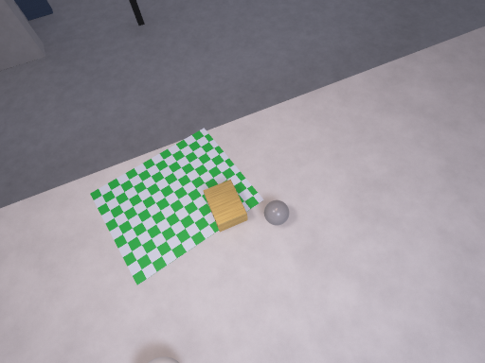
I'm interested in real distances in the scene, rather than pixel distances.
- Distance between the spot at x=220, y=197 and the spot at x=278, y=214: 105 millimetres
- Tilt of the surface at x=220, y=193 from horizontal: 0°
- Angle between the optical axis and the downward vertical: 29°
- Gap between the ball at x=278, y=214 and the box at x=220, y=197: 28 millimetres
